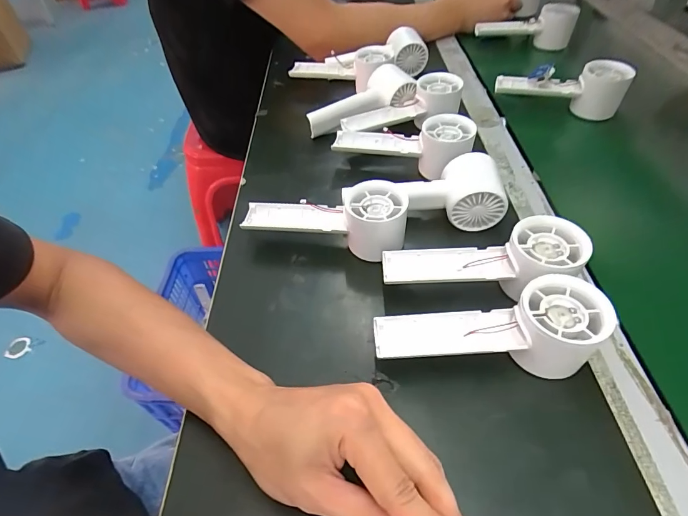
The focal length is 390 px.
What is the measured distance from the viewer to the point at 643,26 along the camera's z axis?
30.70 inches

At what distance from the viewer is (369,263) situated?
385 mm

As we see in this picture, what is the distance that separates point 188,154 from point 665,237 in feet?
3.488

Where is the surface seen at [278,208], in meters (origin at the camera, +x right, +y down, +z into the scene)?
(-0.066, -0.050, 0.397)

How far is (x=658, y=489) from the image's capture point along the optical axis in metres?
0.245

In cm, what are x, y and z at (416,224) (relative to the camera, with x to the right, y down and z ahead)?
(7.7, -3.6, 42.3)

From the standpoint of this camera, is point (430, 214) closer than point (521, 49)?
Yes

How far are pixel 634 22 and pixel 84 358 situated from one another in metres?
1.655

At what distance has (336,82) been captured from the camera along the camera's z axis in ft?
2.034

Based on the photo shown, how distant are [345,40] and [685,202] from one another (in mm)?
627

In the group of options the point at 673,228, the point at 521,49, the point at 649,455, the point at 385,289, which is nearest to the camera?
the point at 649,455

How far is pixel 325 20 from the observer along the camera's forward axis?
716 millimetres

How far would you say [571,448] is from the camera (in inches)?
10.32

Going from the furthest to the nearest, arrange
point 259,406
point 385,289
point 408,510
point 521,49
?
point 521,49, point 385,289, point 259,406, point 408,510

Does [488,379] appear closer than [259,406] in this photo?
No

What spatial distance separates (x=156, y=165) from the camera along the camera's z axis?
182.4cm

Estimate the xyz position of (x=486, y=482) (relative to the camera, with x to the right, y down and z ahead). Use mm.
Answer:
(92, 145, 253)

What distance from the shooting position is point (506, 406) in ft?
0.931

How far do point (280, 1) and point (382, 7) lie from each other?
266 millimetres

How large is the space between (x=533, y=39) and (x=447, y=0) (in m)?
0.166

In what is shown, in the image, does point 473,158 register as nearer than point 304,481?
No

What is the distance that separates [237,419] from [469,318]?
18.2cm

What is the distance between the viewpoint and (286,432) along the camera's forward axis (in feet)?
0.654
